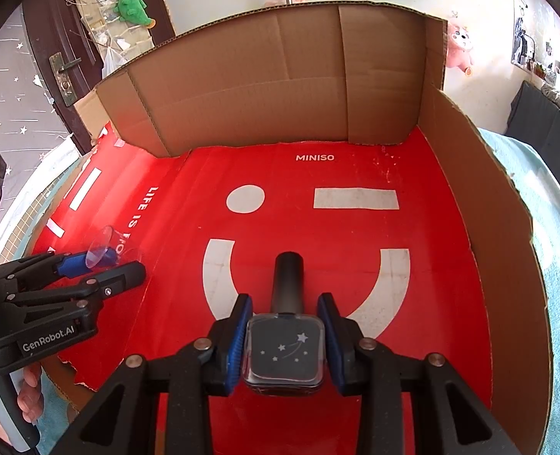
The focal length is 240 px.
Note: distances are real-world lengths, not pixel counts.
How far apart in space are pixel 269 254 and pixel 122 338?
12.5 cm

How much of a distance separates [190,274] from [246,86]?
0.168m

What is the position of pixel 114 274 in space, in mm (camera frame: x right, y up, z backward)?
(-109, -29, -125)

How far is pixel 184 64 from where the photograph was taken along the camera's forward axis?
17.0 cm

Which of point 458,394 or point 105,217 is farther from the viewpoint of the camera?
point 105,217

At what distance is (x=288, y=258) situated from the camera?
129 millimetres

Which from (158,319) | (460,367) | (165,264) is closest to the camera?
(460,367)

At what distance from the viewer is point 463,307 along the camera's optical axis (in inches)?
3.52

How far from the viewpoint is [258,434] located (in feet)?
0.279

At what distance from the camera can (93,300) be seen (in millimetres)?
98

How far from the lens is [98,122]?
0.207 metres

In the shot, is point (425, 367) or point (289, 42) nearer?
point (425, 367)

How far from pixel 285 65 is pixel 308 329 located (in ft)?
0.637

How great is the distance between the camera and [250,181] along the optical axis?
20.4 cm

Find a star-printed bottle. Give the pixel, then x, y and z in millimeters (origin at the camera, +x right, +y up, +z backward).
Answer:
(285, 354), at (2, -49, -81)

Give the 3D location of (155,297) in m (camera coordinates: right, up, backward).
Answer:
(-0.089, -0.048, -0.145)

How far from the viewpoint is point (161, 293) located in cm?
14.7

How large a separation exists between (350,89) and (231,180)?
0.133 meters
